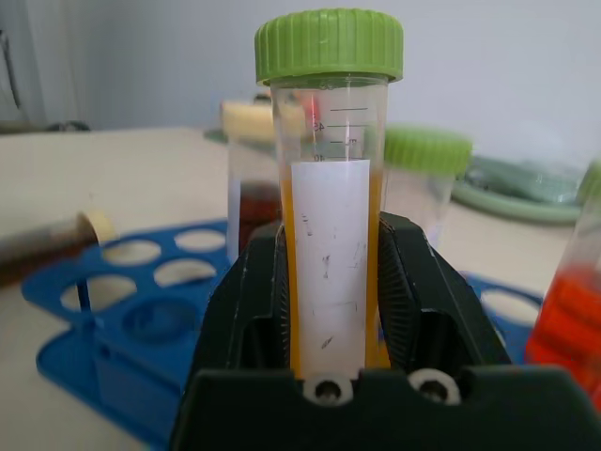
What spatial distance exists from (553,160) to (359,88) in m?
0.554

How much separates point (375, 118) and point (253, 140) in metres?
0.079

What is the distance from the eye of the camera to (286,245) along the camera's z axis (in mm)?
91

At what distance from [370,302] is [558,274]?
0.075m

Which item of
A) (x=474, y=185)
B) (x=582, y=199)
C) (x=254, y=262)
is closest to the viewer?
(x=254, y=262)

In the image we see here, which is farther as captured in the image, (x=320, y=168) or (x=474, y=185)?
(x=474, y=185)

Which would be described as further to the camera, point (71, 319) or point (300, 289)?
point (71, 319)

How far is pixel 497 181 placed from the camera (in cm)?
42.6

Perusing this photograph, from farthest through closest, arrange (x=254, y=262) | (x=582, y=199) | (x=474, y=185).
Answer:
(x=474, y=185) > (x=582, y=199) > (x=254, y=262)

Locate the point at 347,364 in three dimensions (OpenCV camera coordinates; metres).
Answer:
(0.013, 0.035, 0.094)

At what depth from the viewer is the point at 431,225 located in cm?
14.7

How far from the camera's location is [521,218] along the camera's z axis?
0.411 m

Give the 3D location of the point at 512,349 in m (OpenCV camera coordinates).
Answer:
(0.081, 0.046, 0.136)

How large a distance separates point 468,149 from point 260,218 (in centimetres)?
9.3

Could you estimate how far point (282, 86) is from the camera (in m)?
0.082

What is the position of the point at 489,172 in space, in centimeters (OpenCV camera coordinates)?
(23.3, -6.4, 44.0)

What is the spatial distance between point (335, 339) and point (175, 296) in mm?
85

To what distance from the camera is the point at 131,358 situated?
0.401 ft

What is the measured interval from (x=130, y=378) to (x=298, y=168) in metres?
0.094

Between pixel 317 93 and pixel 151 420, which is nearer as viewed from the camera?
pixel 317 93

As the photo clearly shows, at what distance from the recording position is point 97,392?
0.482 ft

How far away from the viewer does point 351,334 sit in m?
0.092

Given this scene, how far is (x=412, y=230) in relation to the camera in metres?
0.088
